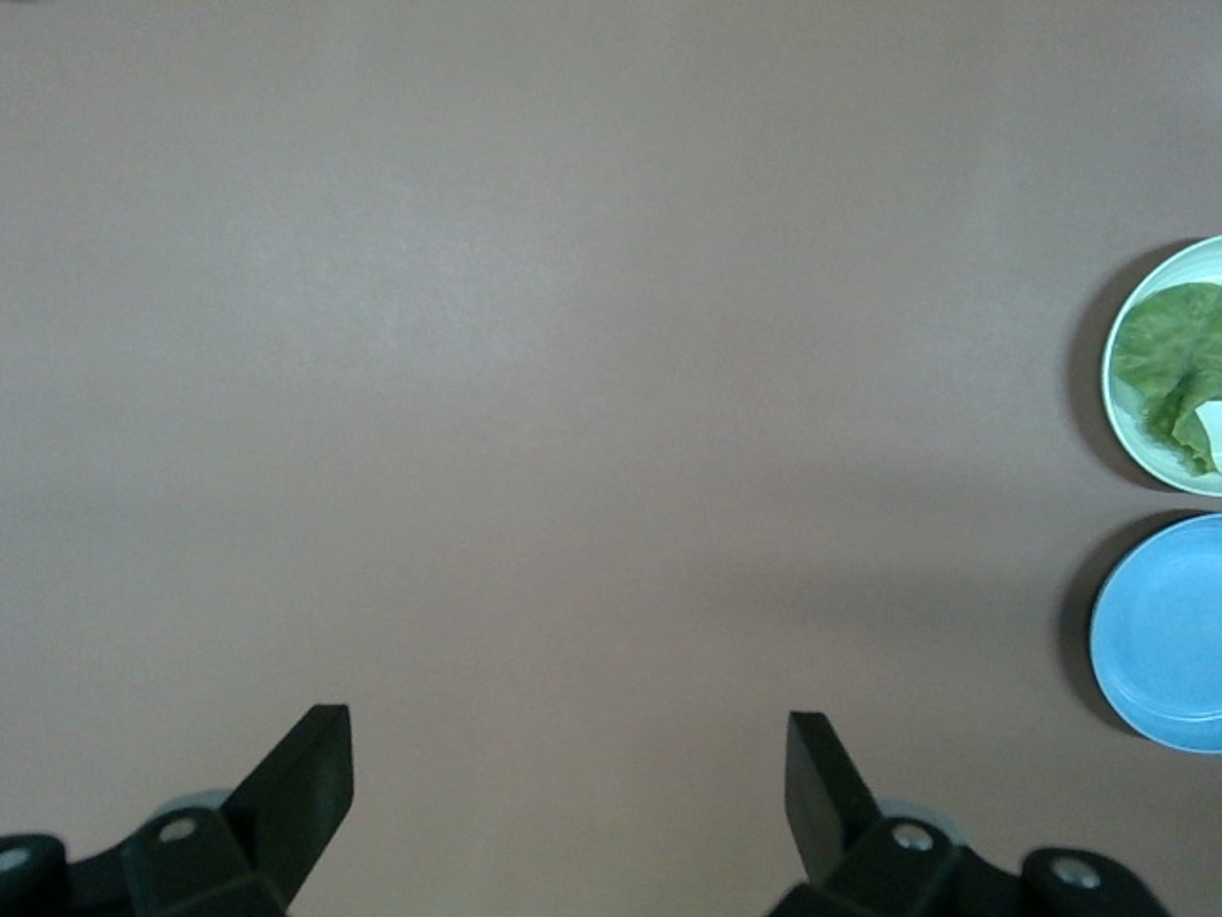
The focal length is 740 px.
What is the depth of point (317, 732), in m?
0.136
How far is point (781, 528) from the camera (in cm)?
61.1
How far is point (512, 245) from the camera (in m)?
0.592
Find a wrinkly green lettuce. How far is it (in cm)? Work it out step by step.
Pixel: (1169, 339)
Endpoints: (1166, 289), (1166, 444)
Apparent span = 444 - 289 = 155 px
True span ~ 12.0 cm
Depth = focal length * true span / apparent span = 740 * 12.0 / 155 = 57.3 cm
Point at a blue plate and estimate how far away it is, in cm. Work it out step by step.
Pixel: (1156, 629)
Endpoints: (1156, 533), (1156, 740)
Apparent span = 740 - 533 = 207 px
True span ~ 17.3 cm
Depth = focal length * true span / apparent span = 740 * 17.3 / 207 = 61.8 cm
